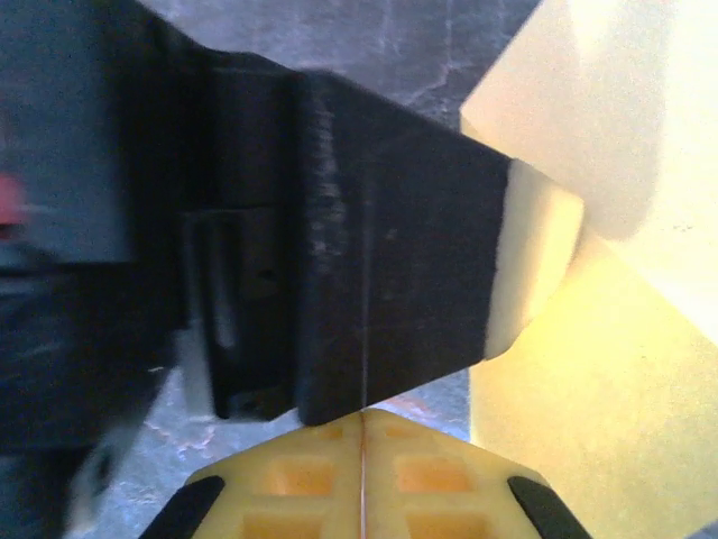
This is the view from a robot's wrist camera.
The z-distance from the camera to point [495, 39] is 5 in.
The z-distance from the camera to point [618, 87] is 4 in.
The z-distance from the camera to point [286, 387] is 3 in.
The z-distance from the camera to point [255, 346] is 3 in.
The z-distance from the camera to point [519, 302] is 3 in.
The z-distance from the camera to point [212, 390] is 3 in.
